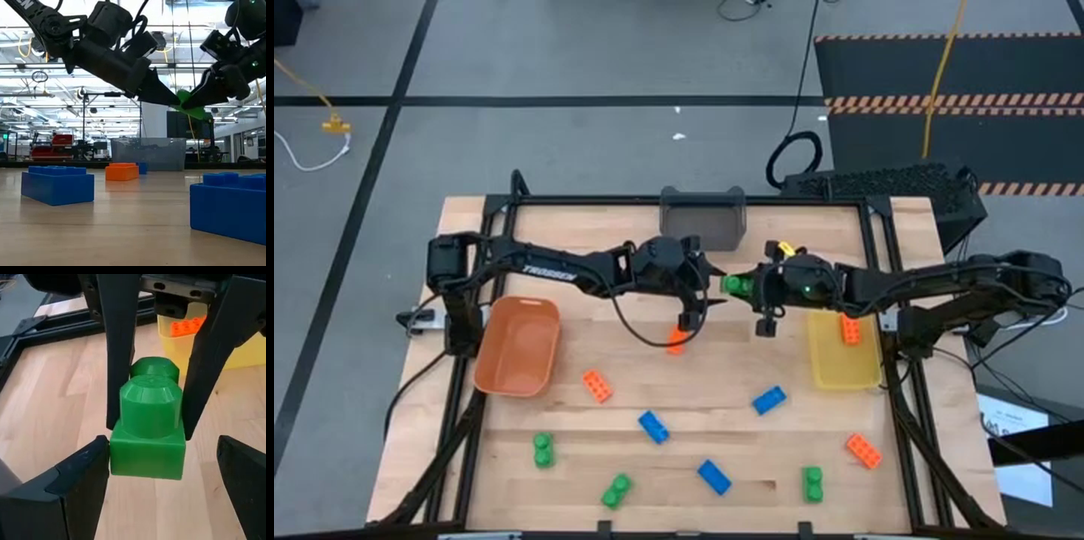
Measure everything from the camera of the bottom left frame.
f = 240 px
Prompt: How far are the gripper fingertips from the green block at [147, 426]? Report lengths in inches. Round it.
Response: About 1 in

